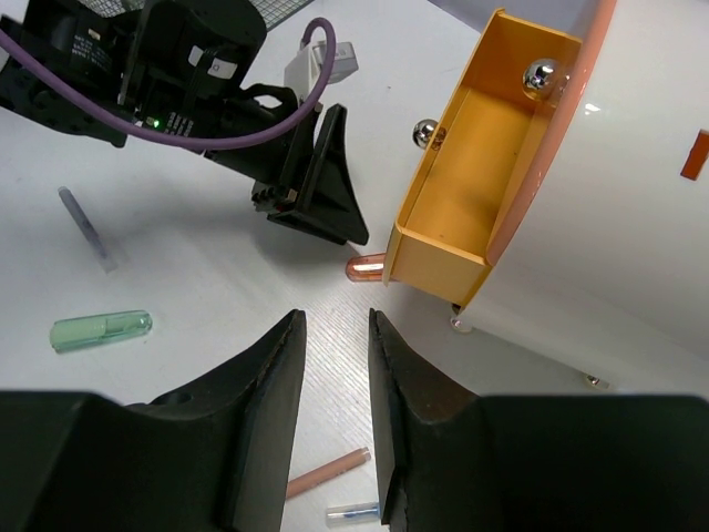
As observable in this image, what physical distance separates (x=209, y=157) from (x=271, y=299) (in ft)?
0.46

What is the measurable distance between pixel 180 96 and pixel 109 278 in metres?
0.21

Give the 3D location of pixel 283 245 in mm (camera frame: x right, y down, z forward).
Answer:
(-73, -27, 440)

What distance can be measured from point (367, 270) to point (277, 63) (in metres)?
0.32

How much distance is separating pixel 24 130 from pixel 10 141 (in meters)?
0.02

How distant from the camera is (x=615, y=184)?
19.8cm

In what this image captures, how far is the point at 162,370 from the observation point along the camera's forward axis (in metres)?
0.38

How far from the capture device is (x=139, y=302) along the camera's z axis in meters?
0.41

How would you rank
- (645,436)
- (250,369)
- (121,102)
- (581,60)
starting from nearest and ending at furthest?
1. (645,436)
2. (250,369)
3. (581,60)
4. (121,102)

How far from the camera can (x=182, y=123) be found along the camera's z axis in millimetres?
309

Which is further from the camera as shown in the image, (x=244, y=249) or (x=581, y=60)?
(x=244, y=249)

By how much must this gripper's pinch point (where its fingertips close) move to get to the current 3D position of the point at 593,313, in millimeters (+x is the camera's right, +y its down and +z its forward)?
(137, 6, 87)

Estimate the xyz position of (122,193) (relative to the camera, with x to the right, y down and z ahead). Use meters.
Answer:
(-0.250, -0.085, 0.464)

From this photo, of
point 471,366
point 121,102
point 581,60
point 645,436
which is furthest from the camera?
point 471,366

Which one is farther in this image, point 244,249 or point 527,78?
point 244,249

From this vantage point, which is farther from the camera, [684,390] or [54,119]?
[54,119]

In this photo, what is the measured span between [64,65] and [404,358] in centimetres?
28.9

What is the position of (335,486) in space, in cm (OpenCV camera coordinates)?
(-1.6, 17.0, 34.4)

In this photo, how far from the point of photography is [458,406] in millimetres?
73

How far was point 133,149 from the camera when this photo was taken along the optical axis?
491 millimetres

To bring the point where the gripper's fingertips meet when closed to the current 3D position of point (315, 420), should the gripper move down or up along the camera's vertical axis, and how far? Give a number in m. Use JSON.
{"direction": "down", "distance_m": 0.109}

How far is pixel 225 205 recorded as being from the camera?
459 mm

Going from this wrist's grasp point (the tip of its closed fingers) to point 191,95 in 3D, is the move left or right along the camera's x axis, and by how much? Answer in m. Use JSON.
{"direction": "left", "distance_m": 0.107}

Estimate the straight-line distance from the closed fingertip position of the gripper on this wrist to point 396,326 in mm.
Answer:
261

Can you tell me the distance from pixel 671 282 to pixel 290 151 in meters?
0.26

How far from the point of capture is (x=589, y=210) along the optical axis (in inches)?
8.00

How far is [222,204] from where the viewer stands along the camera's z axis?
0.46m
